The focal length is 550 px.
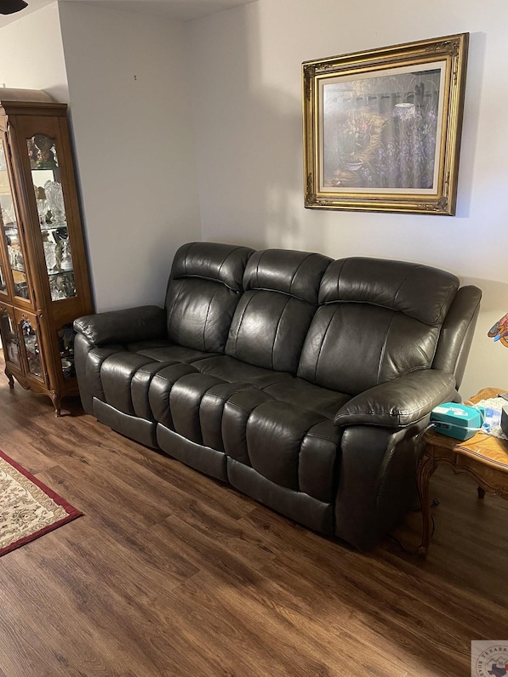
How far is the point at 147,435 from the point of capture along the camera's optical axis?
306 centimetres

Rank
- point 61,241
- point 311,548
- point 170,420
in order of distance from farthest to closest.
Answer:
point 61,241 → point 170,420 → point 311,548

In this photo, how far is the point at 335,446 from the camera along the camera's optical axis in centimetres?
216

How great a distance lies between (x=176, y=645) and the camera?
1.87 metres

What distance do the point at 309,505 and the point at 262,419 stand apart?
0.41 metres

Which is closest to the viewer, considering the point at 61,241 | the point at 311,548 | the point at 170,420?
the point at 311,548

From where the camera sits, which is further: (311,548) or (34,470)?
(34,470)

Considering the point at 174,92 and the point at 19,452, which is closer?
the point at 19,452

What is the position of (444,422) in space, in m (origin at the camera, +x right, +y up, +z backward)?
(0.72, -0.32, -2.06)

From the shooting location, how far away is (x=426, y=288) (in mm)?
2558

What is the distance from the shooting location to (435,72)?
8.48 feet

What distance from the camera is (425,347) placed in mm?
2512

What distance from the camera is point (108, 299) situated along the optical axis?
12.3ft

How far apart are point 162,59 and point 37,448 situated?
8.84 feet

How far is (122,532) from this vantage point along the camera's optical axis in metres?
2.45

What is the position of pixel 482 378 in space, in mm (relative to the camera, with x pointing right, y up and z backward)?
(1166, -206, -2779)

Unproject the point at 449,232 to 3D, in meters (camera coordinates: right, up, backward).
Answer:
(0.99, 0.54, -2.74)

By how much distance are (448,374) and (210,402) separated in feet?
3.61

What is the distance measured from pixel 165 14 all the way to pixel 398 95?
1801mm

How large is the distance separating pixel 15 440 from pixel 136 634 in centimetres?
181

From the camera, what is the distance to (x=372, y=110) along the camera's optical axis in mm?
2881

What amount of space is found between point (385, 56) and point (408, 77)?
0.17m

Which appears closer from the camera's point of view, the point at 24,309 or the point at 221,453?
the point at 221,453
